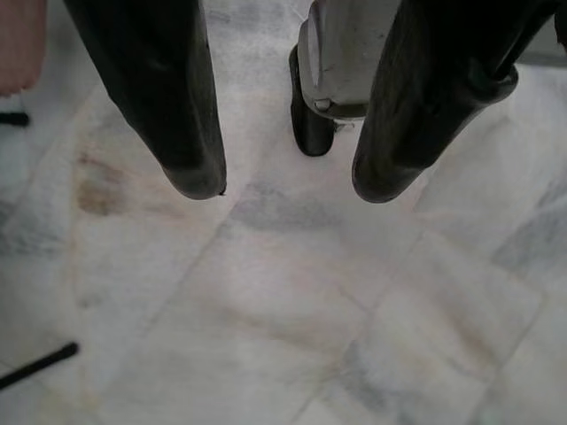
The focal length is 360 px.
**I need to know: is pixel (497, 158) over 30 centimeters from the camera?**
Yes

**Pixel (406, 391) — depth? (in cm) Leave out the unit.**
65.8

**What is the Euclidean distance between pixel (353, 258) and pixel (497, 158)? (in cm) Leave out the unit.**
31.2

**How far do you reckon pixel (532, 213) is from pixel (83, 351)? (in cm) Leave out the unit.**
82.9

**please estimate depth for pixel (153, 363)
(in cm) Leave out the unit.**
62.0

